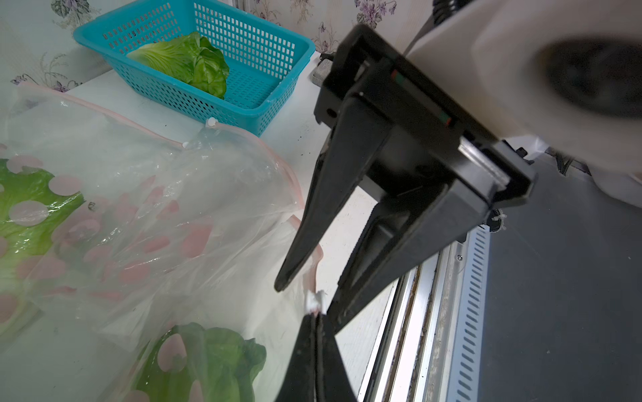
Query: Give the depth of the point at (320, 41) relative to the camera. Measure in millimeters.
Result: 709 millimeters
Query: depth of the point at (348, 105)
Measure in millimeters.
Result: 85 millimeters
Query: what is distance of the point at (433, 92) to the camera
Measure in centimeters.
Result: 8.9 centimeters
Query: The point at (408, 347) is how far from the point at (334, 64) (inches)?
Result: 14.3 inches
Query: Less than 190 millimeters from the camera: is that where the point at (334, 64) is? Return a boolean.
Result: True
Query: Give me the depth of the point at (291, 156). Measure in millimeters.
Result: 452 millimeters
